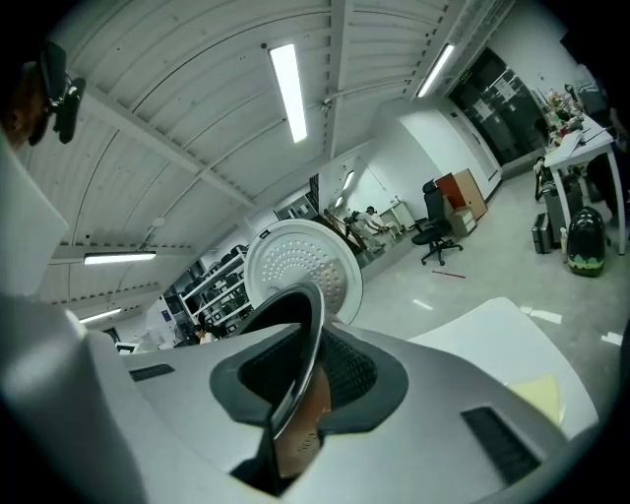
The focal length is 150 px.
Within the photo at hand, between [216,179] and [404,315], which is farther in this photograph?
[216,179]

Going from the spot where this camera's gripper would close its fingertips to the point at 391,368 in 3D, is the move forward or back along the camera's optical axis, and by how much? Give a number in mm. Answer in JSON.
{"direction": "back", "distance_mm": 56}

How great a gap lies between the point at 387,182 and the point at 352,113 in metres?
1.966

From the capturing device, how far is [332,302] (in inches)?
11.43

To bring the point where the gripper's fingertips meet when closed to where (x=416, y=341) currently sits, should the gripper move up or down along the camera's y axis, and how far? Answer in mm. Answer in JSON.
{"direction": "down", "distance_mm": 219}

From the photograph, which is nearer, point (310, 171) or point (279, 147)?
point (279, 147)

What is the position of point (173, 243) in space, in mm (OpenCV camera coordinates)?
(-2961, -115, 2488)

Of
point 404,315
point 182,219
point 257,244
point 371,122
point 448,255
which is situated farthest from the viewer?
point 371,122

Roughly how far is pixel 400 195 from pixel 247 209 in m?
3.665

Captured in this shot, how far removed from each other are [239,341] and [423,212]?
152.24 inches

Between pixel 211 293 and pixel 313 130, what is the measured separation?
3876mm

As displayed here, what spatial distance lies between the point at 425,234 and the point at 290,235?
7.912 ft

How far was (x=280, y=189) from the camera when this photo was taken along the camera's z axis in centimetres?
305.4

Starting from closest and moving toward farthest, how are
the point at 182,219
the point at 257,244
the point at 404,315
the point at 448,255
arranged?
the point at 257,244 → the point at 404,315 → the point at 448,255 → the point at 182,219

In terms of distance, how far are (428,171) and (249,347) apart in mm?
3422

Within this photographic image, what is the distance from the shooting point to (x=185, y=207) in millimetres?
1963

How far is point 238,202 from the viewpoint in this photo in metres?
2.887

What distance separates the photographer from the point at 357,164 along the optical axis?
4015 millimetres

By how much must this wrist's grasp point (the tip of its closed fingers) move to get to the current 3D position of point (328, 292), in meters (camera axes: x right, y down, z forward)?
(0.039, 0.036, 0.187)

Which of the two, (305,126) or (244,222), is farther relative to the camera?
(244,222)

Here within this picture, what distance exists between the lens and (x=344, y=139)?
277.0 cm

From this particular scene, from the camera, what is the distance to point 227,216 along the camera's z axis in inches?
120.84

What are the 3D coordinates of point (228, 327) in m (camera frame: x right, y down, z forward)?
(-1.793, 1.679, 2.726)

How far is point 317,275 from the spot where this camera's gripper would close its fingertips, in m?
0.190

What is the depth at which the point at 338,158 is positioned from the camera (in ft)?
10.185

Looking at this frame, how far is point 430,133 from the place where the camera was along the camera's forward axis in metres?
1.949

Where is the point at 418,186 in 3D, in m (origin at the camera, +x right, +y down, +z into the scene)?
(2.247, -1.324, 2.620)
